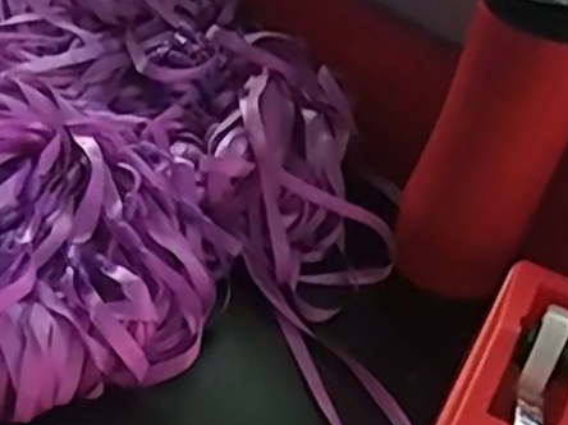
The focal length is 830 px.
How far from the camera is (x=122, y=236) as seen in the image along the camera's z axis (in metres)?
0.433

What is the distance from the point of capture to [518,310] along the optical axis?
426 millimetres

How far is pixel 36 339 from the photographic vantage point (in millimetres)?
371

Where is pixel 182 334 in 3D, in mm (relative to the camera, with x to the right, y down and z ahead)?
(-55, 66, 439)

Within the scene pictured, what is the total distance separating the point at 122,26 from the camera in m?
0.605

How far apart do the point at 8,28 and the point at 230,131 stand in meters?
0.182

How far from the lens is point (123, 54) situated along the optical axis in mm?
587

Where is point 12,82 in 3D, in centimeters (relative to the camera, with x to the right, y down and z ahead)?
(-16.1, -7.7, 47.8)

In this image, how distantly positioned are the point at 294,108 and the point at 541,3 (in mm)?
194

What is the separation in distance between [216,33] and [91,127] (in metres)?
0.151

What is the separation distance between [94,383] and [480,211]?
0.236 m

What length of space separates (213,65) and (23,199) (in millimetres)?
193

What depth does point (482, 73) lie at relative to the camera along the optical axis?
45.7cm

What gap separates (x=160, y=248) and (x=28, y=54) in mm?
187

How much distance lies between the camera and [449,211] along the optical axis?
19.33 inches

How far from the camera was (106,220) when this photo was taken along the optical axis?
1.423 ft

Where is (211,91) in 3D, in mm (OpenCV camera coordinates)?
(-51, -83, 574)

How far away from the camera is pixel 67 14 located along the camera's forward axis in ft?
1.998
